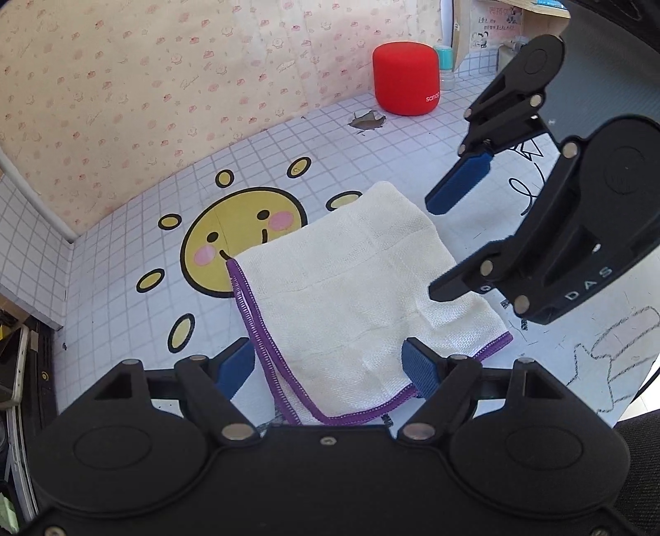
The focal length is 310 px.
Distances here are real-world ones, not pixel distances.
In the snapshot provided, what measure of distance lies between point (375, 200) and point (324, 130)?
0.135 metres

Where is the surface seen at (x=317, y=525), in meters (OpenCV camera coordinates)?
(-0.002, 0.041, 0.036)

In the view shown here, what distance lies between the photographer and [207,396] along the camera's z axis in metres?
0.072

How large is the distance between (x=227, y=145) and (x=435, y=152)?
242 millimetres

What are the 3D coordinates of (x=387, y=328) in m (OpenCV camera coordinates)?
(0.038, 0.037, 0.188)

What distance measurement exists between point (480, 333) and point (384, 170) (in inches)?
6.64

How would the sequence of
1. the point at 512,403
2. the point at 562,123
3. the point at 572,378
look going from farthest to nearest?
1. the point at 572,378
2. the point at 562,123
3. the point at 512,403

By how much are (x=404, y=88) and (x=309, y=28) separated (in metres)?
0.127

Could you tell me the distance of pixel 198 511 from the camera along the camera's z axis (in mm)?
36

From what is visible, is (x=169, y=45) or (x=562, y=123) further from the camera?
(x=169, y=45)

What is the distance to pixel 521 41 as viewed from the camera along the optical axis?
32.7 centimetres

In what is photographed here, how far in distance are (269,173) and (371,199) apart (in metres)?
0.112

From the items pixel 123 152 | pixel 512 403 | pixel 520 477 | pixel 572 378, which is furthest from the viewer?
pixel 123 152

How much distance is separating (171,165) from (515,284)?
0.368 metres

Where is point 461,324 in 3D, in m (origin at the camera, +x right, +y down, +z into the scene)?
(0.085, 0.034, 0.178)

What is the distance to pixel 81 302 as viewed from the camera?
0.246m

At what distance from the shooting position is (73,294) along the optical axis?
25.6 cm

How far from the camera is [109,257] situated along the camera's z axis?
0.273 meters

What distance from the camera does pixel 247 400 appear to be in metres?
0.177

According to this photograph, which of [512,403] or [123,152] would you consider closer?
[512,403]

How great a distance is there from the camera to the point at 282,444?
0.056 meters

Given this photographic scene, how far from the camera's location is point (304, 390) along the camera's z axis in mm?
172

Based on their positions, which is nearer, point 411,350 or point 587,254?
point 587,254
